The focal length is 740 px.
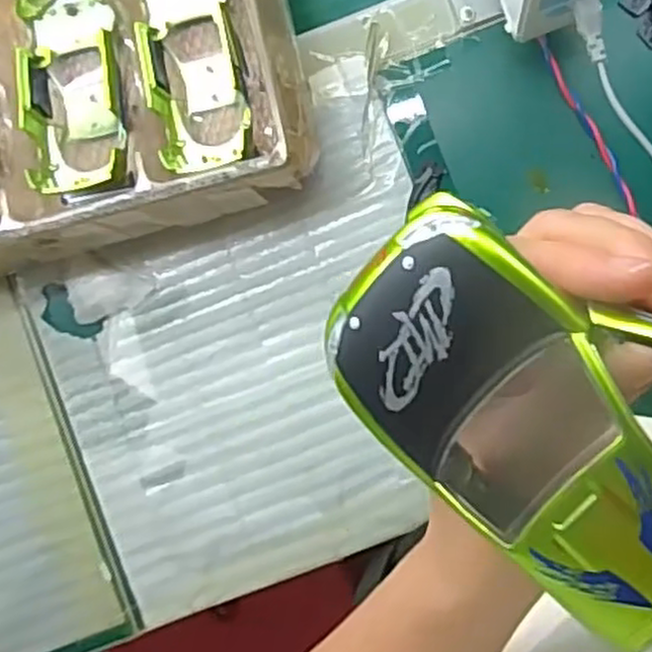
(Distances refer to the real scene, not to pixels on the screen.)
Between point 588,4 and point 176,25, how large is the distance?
0.806 ft

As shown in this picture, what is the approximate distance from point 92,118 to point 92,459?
0.234 metres

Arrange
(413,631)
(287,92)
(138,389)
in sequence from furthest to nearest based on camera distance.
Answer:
1. (138,389)
2. (287,92)
3. (413,631)

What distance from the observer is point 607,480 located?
0.457 feet

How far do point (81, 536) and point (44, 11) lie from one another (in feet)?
1.145

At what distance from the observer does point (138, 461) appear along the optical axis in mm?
556

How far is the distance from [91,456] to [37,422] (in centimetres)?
4.3

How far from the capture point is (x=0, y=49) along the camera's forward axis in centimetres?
48.0

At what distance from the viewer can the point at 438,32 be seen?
0.478 m

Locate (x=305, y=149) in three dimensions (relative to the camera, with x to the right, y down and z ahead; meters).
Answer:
(-0.010, -0.105, 0.429)

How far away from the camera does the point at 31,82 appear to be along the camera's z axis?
458 millimetres

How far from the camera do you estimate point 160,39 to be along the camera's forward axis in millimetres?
447

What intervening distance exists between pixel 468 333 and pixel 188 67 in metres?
0.360

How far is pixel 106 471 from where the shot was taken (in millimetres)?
563

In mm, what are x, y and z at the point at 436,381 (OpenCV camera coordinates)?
(24, 10, 158)

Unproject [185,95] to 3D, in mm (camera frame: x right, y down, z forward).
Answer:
(-83, -144, 458)

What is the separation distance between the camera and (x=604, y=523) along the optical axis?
0.141m

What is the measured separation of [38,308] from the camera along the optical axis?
0.557m

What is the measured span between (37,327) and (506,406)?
0.442m

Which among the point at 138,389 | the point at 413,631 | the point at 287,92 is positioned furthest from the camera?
the point at 138,389

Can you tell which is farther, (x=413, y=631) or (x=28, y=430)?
(x=28, y=430)

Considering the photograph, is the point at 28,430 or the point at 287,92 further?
the point at 28,430
